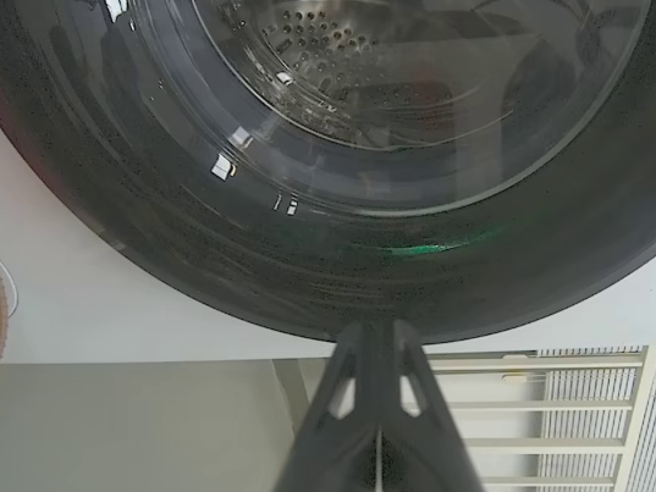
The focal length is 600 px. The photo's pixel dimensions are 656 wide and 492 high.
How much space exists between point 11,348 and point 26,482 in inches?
8.99

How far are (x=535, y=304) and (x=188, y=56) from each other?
0.29 m

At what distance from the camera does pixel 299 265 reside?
0.42 m

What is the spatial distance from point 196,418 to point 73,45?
93.4 cm

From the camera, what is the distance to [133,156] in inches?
15.31

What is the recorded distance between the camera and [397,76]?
1.290 ft

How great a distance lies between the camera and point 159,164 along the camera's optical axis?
0.39 metres

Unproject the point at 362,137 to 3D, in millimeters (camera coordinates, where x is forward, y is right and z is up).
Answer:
(418, 25, 76)

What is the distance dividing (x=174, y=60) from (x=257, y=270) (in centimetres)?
15.0

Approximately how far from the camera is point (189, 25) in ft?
1.30

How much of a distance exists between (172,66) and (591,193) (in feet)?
0.93

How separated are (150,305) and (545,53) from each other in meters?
0.36

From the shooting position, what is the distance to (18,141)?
0.38m

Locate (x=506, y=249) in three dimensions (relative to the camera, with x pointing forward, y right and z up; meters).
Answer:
(0.397, 0.121, -0.003)

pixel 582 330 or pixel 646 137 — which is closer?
pixel 646 137

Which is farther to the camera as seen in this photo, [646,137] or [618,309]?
[618,309]

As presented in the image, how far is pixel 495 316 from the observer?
1.354 feet

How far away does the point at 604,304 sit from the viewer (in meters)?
0.45

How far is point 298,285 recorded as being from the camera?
0.43m

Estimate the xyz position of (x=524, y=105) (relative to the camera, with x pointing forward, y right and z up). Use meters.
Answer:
(0.370, 0.125, 0.089)
